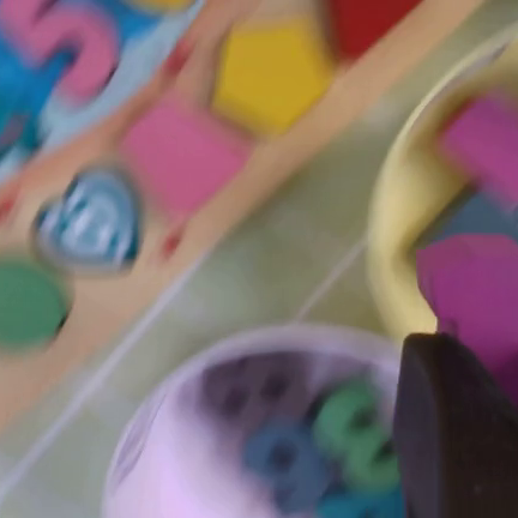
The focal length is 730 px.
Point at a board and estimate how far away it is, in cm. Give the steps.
Position in the image: (96, 299)
Opposite edges: (108, 107), (224, 234)
Size in the image = √((224 − 108)² + (234 − 107)²) = 172 px
Actual size ≈ 5.6 cm
Depth = focal length × actual size / size in the image = 730 × 5.6 / 172 = 23.8 cm
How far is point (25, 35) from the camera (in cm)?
22.9
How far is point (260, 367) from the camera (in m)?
0.240
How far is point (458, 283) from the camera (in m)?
0.112
